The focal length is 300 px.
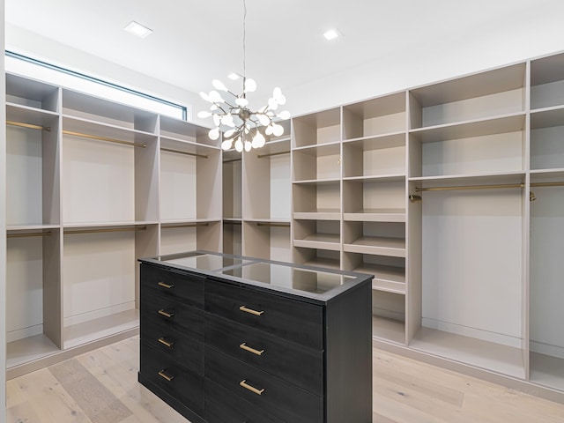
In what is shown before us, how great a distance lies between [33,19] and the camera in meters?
2.63

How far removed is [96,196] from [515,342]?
4.37 m

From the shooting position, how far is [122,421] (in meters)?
1.90

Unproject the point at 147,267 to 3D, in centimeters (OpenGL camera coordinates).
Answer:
(-96, -40, -217)

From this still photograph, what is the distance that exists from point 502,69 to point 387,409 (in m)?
2.57

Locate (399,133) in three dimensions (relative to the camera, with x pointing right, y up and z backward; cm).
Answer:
(106, 70, -271)

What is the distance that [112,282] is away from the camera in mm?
3506

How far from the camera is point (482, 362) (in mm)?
2420

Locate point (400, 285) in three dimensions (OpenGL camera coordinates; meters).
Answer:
(1.07, -0.67, -2.73)

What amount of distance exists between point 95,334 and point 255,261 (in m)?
2.03

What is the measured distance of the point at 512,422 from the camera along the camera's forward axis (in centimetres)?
185

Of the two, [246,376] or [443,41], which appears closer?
[246,376]

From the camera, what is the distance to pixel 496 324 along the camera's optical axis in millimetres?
2764

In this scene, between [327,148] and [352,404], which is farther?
[327,148]

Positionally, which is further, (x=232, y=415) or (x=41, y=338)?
(x=41, y=338)

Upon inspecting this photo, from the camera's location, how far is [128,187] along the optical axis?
361 centimetres

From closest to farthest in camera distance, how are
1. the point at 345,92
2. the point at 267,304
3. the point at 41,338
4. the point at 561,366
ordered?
the point at 267,304 → the point at 561,366 → the point at 41,338 → the point at 345,92

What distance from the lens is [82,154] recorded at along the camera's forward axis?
3.22m

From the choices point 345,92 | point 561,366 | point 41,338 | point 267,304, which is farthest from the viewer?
point 345,92

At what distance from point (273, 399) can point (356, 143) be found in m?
2.45

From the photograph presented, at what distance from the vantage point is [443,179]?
264 cm

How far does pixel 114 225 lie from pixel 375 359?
2822 mm

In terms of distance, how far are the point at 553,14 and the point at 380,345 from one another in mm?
3169
